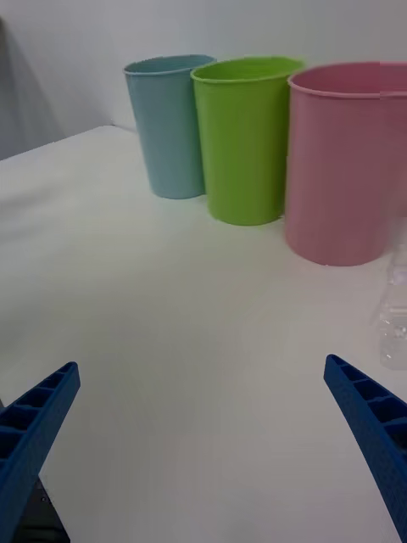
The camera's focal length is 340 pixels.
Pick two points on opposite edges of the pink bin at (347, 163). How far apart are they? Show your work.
True span ≈ 26.7 cm
Opposite edges: (346, 64), (346, 265)
Span in pixels = 265 - 64 = 201 px
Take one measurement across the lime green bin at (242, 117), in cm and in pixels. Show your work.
True span ≈ 27.1 cm
Opposite edges: (247, 58), (247, 224)
Span in pixels = 224 - 58 = 166 px
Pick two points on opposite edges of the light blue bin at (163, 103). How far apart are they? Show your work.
True span ≈ 26.5 cm
Opposite edges: (168, 57), (168, 198)
Span in pixels = 198 - 57 = 141 px
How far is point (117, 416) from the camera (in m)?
0.330
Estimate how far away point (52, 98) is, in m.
1.253
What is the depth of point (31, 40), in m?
1.137
